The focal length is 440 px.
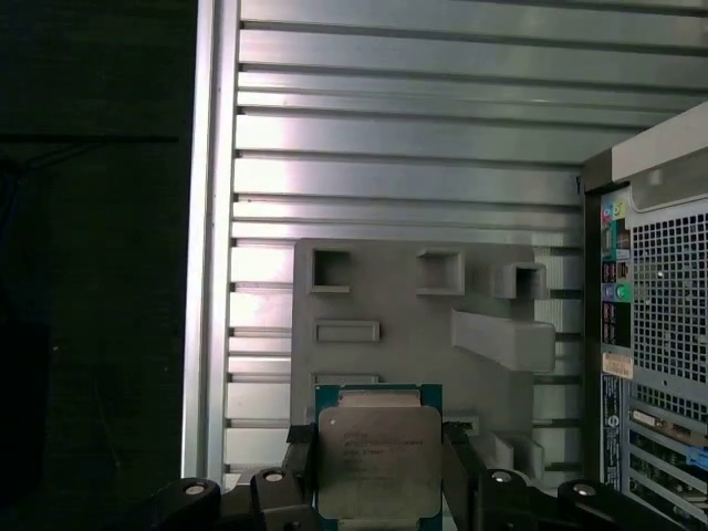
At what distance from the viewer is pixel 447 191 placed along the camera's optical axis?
0.404 meters

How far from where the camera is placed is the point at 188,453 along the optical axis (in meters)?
0.380

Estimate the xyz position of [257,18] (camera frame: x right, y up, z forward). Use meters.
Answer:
(-0.087, 0.232, 0.400)

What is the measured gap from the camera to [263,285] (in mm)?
393

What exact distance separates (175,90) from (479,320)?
1.195 metres

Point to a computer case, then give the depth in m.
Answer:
[664, 333], 0.318 m

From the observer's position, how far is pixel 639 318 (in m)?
0.342

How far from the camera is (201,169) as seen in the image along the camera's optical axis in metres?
0.390

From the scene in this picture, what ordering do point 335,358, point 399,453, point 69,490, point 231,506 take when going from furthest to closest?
1. point 69,490
2. point 335,358
3. point 399,453
4. point 231,506

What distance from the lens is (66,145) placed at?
1138 millimetres

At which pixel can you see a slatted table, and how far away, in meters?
[443,133], 0.406 meters

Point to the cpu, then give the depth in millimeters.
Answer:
(378,458), 149 millimeters

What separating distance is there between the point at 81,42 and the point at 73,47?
2.4 cm

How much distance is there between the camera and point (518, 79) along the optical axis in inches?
16.25

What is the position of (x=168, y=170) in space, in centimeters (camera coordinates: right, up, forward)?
(-50.8, 27.5, 121.4)

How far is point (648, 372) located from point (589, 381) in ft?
0.207

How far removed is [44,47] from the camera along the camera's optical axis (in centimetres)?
120.0

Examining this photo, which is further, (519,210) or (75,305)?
(75,305)

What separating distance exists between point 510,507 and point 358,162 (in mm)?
341

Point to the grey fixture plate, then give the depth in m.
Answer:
[387,300], 0.390 m

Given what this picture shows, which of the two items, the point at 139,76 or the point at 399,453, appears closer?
the point at 399,453
